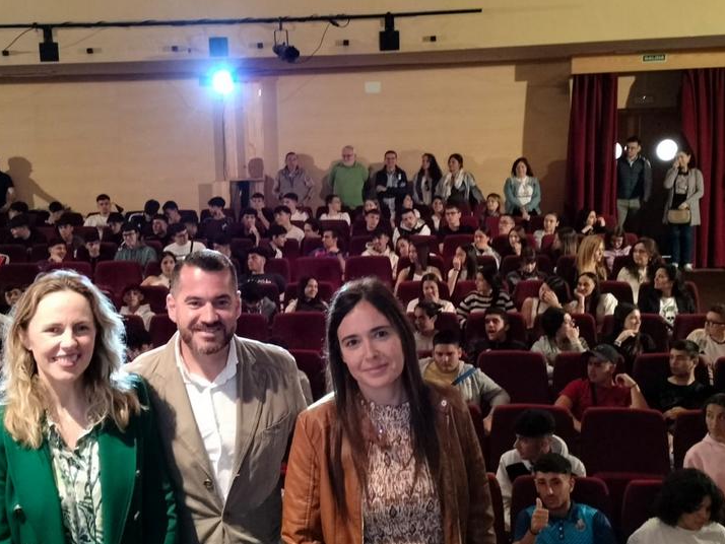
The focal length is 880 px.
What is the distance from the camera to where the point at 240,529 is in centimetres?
198

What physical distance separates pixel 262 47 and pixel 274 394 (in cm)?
809

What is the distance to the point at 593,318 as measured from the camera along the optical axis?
19.9ft

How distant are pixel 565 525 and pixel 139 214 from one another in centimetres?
752

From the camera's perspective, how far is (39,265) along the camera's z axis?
734cm

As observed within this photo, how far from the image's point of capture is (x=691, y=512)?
3126 millimetres

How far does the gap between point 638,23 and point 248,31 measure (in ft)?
13.4

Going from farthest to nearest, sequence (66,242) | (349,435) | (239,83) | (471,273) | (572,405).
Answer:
(239,83) → (66,242) → (471,273) → (572,405) → (349,435)

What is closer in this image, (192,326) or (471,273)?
(192,326)

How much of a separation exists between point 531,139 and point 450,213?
8.99ft

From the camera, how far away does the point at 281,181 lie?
1054 centimetres

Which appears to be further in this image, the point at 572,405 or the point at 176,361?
the point at 572,405

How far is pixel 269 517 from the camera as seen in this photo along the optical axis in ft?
6.64

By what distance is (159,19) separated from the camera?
371 inches

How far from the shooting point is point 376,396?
6.19 feet

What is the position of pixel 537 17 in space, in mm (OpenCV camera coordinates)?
(1817, -2660, 9359)

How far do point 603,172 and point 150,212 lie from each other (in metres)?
5.07

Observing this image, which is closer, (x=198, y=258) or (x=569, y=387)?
(x=198, y=258)

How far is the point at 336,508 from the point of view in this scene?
185cm

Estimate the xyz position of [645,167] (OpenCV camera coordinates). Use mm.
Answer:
(3101, -1155, 10053)

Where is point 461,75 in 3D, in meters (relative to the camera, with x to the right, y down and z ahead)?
(1.19, -2.39, 10.82)

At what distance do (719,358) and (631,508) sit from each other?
6.22ft

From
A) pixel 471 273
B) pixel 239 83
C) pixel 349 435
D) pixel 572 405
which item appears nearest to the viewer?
pixel 349 435
